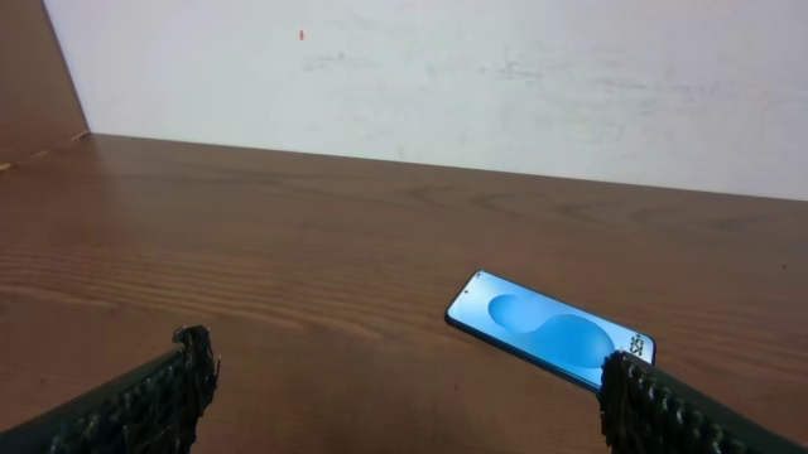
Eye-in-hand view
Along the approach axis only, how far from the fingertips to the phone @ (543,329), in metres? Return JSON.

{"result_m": 0.189}

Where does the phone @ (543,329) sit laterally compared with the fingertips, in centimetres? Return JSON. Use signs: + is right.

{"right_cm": 11.0}

